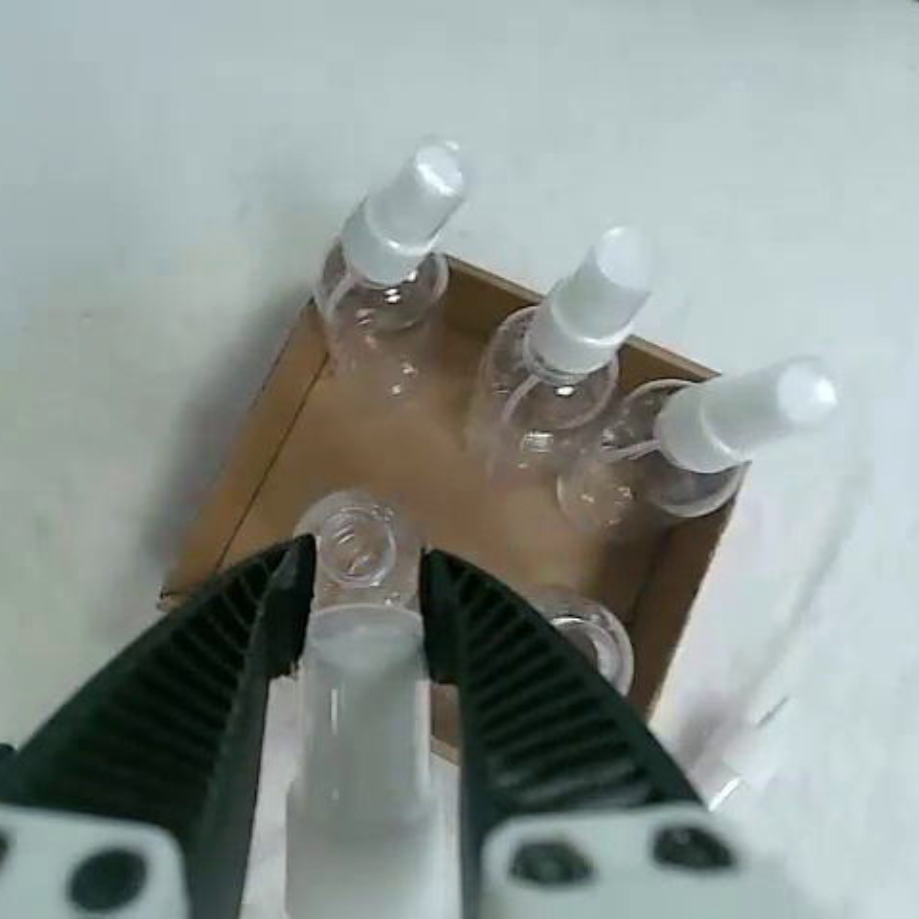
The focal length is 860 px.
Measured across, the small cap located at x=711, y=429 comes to 2cm.
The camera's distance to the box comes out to 36cm.
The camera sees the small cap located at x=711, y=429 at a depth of 23cm.
